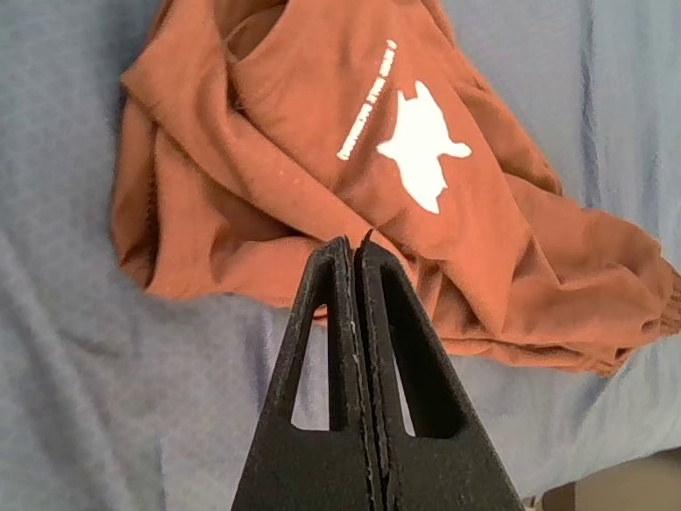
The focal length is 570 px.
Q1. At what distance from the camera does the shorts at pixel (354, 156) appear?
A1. roughly 320 mm

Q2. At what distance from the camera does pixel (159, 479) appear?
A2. roughly 263 mm

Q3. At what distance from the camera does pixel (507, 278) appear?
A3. roughly 405 mm

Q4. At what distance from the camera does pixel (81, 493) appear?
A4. roughly 236 mm

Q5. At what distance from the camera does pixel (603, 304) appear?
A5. roughly 433 mm

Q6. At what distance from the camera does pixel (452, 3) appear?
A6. roughly 425 mm

